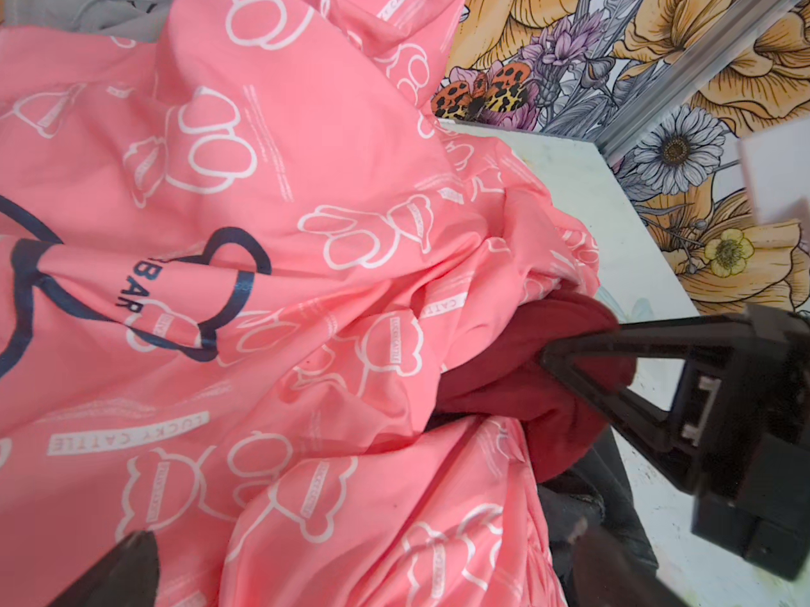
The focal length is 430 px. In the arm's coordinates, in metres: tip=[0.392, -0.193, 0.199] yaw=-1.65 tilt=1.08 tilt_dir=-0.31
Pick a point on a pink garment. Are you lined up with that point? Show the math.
Pink garment: at (176, 339)
Where the gripper would land if lowered vertically: (294, 575)
Error right in the image ~ -0.051 m
Error up in the image ~ 0.068 m
Image right, in the arm's axes = (cos(yaw), sin(yaw)) = (cos(-1.65), sin(-1.65)) = (-0.079, -0.997)
Image up, in the arm's axes = (-sin(yaw), cos(yaw)) = (0.997, -0.079)
Move = error right * image right + error up * image up = -0.051 * (-0.079, -0.997) + 0.068 * (0.997, -0.079) = (0.072, 0.045) m
New position = tip + move = (0.392, -0.193) + (0.072, 0.045) = (0.464, -0.148) m
Distance to move = sqrt(0.072**2 + 0.045**2) = 0.085 m
Lined up (within 0.02 m)? 0.085 >= 0.02, so no
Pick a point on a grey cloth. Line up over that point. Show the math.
Grey cloth: at (125, 11)
Where the gripper would land if lowered vertically: (294, 575)
Error right in the image ~ -0.133 m
Error up in the image ~ 0.314 m
Image right, in the arm's axes = (cos(yaw), sin(yaw)) = (cos(-1.65), sin(-1.65)) = (-0.079, -0.997)
Image up, in the arm's axes = (-sin(yaw), cos(yaw)) = (0.997, -0.079)
Move = error right * image right + error up * image up = -0.133 * (-0.079, -0.997) + 0.314 * (0.997, -0.079) = (0.324, 0.108) m
New position = tip + move = (0.392, -0.193) + (0.324, 0.108) = (0.716, -0.085) m
Distance to move = sqrt(0.324**2 + 0.108**2) = 0.342 m
Lined up to begin with (within 0.02 m)? 0.342 >= 0.02, so no
